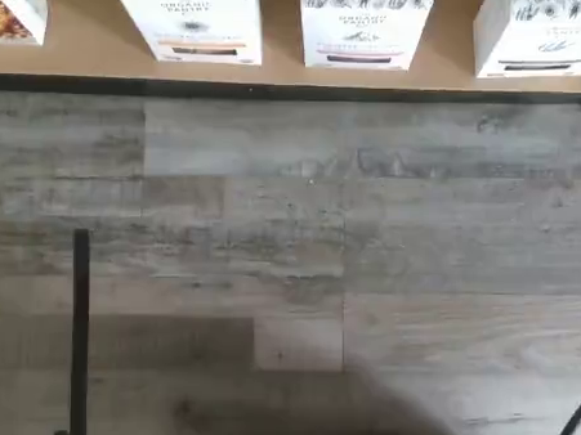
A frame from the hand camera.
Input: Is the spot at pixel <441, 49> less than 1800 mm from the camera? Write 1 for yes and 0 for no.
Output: 1
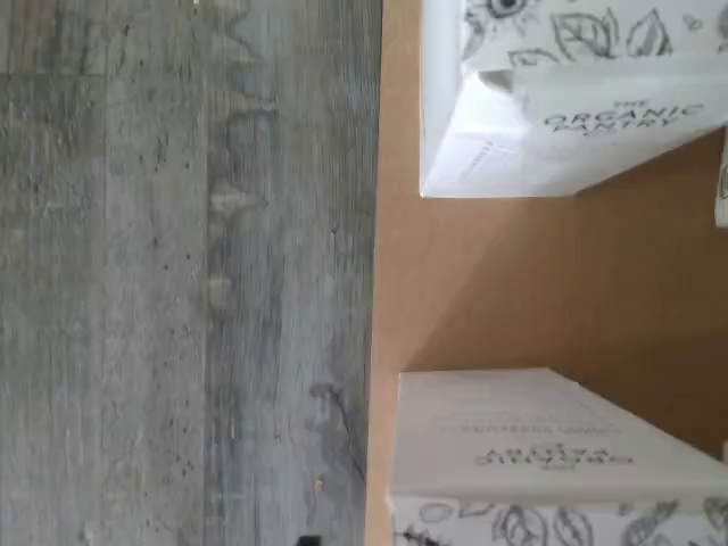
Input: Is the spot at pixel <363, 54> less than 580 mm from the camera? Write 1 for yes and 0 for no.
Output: 1
